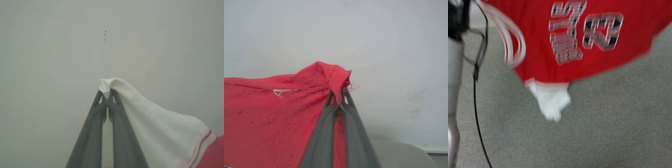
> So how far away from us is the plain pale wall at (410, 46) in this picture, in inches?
15 inches
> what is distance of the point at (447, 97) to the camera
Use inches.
18 inches
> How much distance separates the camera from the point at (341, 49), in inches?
16 inches
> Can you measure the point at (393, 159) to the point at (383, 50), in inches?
14 inches
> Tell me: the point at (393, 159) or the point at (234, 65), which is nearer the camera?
the point at (393, 159)
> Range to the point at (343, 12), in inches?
14 inches
